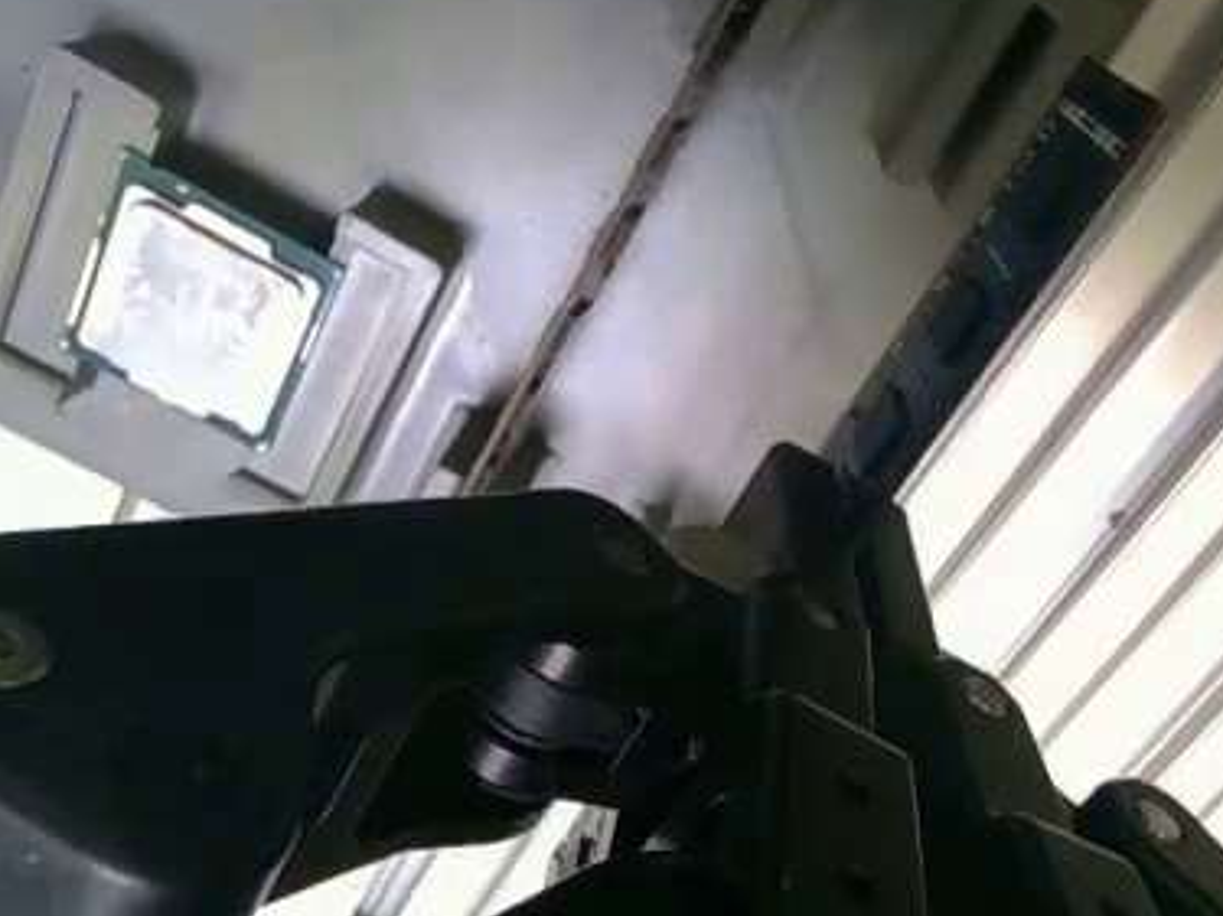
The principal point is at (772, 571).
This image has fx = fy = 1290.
**Question:** What would the coordinates of the square silver-topped processor chip be in the camera's reference frame (x right, y down, z forward), in mm?
**Answer:** (-91, -44, 203)

**Question:** Please provide the camera-relative position of the ram as an (x, y, z) triple in mm, using the convention x right, y down, z forward.
**Answer:** (27, -36, 138)

